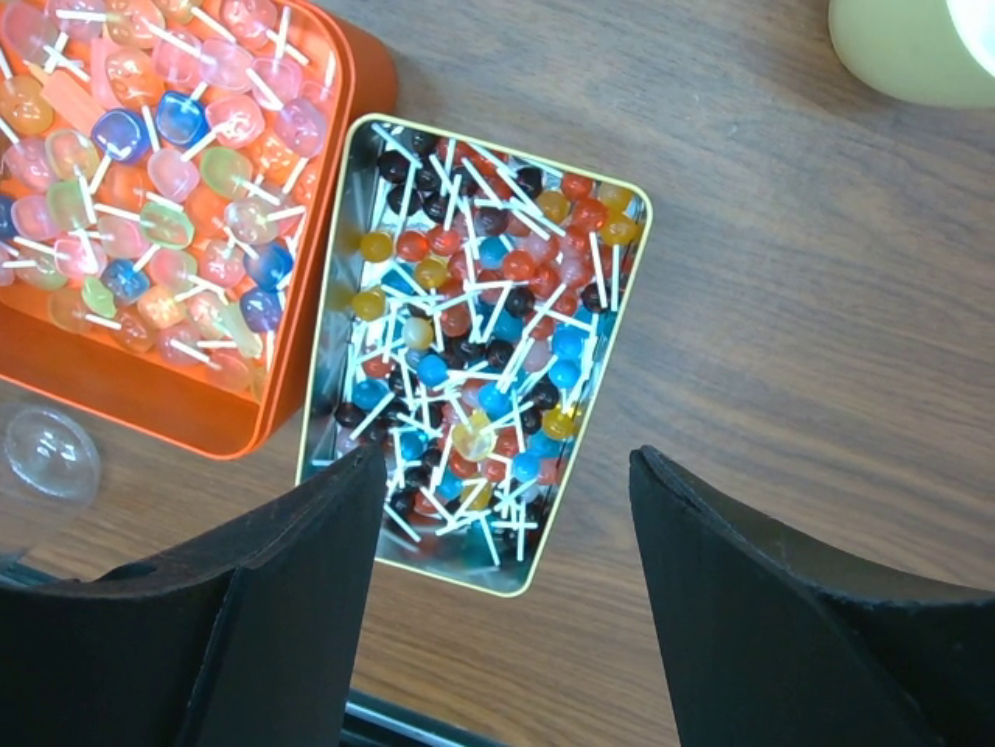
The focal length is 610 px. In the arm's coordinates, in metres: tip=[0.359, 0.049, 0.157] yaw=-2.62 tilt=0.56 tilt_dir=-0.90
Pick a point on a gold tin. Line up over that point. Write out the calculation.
Gold tin: at (464, 559)
Where the gripper would land: (535, 331)
Offset right in the picture ≈ -0.034 m
Offset up in the picture ≈ -0.118 m
Picture right, in the arm's axes = (cos(yaw), sin(yaw)) = (cos(-2.62), sin(-2.62)) = (-0.867, -0.498)
Picture up, in the arm's axes = (-sin(yaw), cos(yaw)) = (0.498, -0.867)
Move = offset right × picture right + offset up × picture up = -0.034 × (-0.867, -0.498) + (-0.118) × (0.498, -0.867) = (-0.029, 0.119) m
Goal = tip + move = (0.359, 0.049) + (-0.029, 0.119) = (0.330, 0.168) m
Length of the move = √((-0.029)² + 0.119²) = 0.122 m
Already lined up (within 0.02 m)? 0.122 ≥ 0.02, so no
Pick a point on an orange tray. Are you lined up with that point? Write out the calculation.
Orange tray: at (84, 372)
Where the gripper would land: (535, 331)
Offset right in the picture ≈ -0.210 m
Offset up in the picture ≈ -0.021 m
Picture right, in the arm's axes = (cos(yaw), sin(yaw)) = (cos(-2.62), sin(-2.62)) = (-0.867, -0.498)
Picture up, in the arm's axes = (-sin(yaw), cos(yaw)) = (0.498, -0.867)
Move = offset right × picture right + offset up × picture up = -0.210 × (-0.867, -0.498) + (-0.021) × (0.498, -0.867) = (0.172, 0.123) m
Goal = tip + move = (0.359, 0.049) + (0.172, 0.123) = (0.531, 0.172) m
Length of the move = √(0.172² + 0.123²) = 0.211 m
Lined up (within 0.02 m)? 0.211 ≥ 0.02, so no
